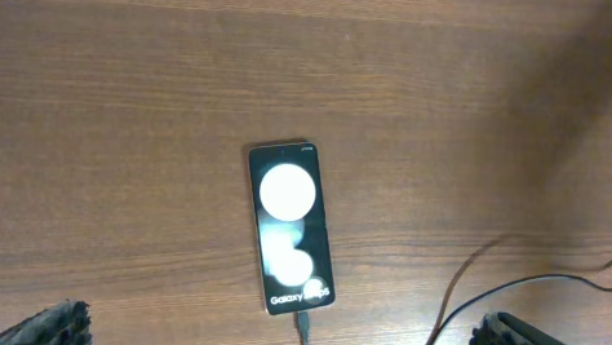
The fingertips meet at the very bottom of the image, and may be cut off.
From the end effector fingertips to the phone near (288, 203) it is 32 centimetres.
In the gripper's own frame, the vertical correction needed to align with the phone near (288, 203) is 13 centimetres down.
